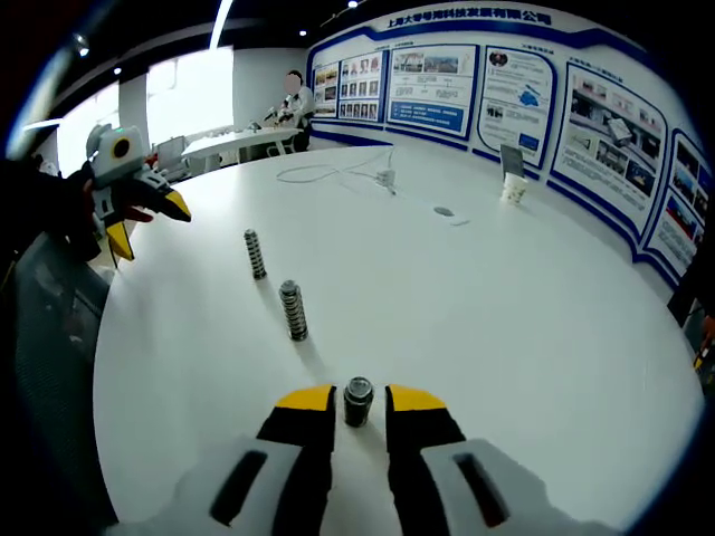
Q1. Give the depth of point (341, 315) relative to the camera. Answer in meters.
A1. Close to 0.22 meters.

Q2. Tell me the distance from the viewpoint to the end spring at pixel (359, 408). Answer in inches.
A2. It's roughly 4 inches from the lens.

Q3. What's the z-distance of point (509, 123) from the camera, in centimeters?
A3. Maybe 135 centimeters.

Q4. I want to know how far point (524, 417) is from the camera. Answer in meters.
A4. 0.13 meters from the camera.

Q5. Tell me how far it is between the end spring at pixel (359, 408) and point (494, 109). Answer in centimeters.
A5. Roughly 227 centimeters.

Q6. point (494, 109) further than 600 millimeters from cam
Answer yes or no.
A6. yes

